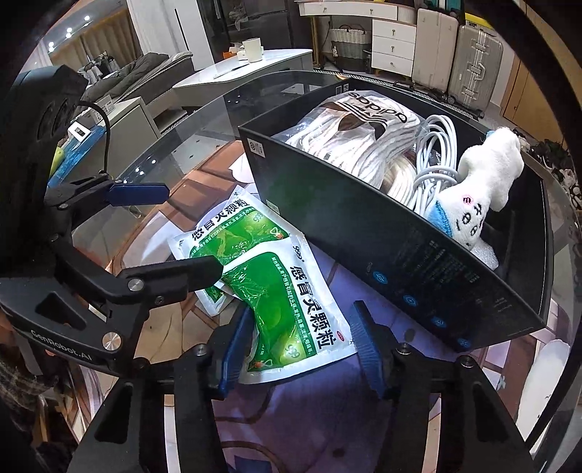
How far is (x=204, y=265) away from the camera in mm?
103

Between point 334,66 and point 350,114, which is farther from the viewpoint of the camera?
point 334,66

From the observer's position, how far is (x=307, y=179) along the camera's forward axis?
0.100 meters

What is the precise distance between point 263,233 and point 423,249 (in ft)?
0.332

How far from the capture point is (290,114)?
0.410 ft

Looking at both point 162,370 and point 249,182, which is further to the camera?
point 249,182

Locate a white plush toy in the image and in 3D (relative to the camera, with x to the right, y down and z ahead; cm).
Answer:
(480,189), at (8.9, -3.1, 8.2)

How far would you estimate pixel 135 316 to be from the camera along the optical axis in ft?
0.212

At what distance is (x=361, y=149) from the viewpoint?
0.104 meters

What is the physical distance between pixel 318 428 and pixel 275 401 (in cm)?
3.0

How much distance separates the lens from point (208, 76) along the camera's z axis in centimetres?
75.4

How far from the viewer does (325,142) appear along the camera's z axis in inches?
4.24

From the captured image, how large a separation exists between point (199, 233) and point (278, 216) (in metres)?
0.057

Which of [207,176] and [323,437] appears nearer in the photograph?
[323,437]

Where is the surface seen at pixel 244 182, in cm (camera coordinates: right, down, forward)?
(-5.1, -6.3, 18.9)

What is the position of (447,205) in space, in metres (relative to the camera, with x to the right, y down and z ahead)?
(0.068, -0.022, 0.087)

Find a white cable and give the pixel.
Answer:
(437, 153)

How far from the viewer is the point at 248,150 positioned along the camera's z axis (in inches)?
4.65

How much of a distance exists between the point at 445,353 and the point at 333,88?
0.667 ft

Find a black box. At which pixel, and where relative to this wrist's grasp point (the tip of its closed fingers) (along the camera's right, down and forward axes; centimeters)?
[400, 255], offset (4.2, -3.5, -3.9)
